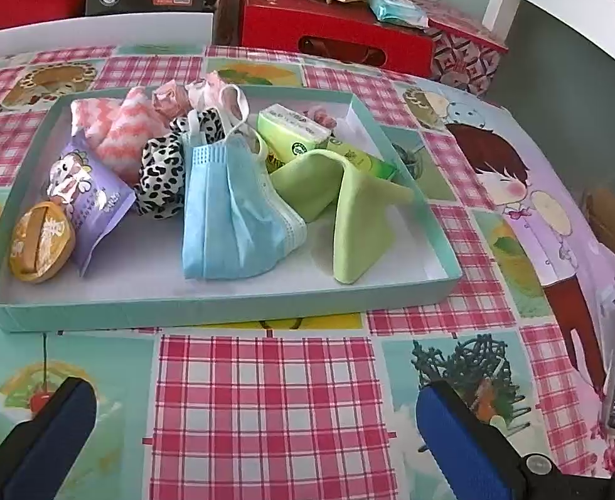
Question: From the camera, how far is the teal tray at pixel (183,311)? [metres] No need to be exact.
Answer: Depth: 0.19 m.

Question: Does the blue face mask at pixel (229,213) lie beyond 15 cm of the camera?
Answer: Yes

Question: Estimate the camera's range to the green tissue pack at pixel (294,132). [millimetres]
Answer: It's roughly 236 mm from the lens.

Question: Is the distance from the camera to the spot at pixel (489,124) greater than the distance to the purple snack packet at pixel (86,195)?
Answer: Yes

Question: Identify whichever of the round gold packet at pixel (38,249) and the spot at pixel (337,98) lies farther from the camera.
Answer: The more distant is the spot at pixel (337,98).

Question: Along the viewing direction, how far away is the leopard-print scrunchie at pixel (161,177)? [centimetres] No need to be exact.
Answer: 21 cm from the camera.

